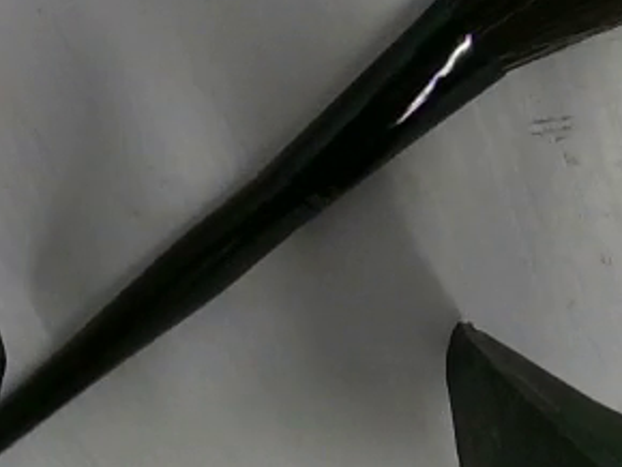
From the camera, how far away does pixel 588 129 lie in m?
0.134

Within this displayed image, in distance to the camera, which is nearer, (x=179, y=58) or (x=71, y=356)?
(x=179, y=58)

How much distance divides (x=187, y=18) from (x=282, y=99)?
0.020 metres

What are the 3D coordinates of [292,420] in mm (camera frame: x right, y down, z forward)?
(-4, 37, 164)

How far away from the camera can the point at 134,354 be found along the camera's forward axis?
162 millimetres

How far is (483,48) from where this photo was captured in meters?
0.124

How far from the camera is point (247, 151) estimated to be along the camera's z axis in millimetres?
142

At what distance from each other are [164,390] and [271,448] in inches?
0.97

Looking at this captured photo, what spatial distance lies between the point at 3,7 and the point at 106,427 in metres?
0.085

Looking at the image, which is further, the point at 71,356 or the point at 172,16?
the point at 71,356

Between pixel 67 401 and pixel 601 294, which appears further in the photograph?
pixel 67 401

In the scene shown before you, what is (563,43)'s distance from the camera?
126 millimetres

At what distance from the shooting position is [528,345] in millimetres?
151

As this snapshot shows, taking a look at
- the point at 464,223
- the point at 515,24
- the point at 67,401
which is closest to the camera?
the point at 515,24

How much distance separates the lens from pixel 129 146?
14.4cm

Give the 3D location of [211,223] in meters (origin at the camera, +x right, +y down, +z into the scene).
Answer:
(-0.017, -0.002, 0.144)

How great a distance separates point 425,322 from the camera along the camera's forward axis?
0.498 feet

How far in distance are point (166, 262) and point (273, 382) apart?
3.3 centimetres

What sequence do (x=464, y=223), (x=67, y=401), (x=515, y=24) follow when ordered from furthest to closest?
(x=67, y=401), (x=464, y=223), (x=515, y=24)

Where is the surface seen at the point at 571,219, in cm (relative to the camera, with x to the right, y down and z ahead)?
(4.3, -0.2, 14.1)

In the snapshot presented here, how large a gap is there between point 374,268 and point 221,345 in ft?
0.110

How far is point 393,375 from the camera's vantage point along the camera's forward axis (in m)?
0.157
